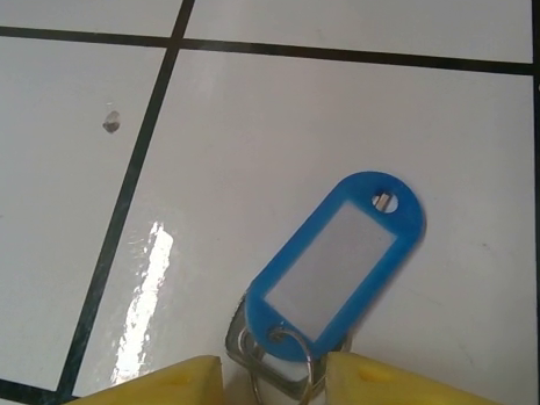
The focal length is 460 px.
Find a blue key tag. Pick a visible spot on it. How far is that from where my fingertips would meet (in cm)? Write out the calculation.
Where the fingertips would meet: at (274, 379), depth ≈ 9.3 cm
Blue key tag: at (319, 283), depth ≈ 10.2 cm
Ahead = object depth − fingertip depth = 10.2 − 9.3 = 0.9 cm
Right of the fingertips ≈ 1.0 cm
Down from the fingertips ≈ -1.8 cm
Straight-line distance = √(ahead² + right² + down²) = √(0.9² + 1.0² + (-1.8)²) = 2.2 cm
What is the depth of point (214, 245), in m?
0.11
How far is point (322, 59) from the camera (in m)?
0.13
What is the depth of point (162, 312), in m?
0.11
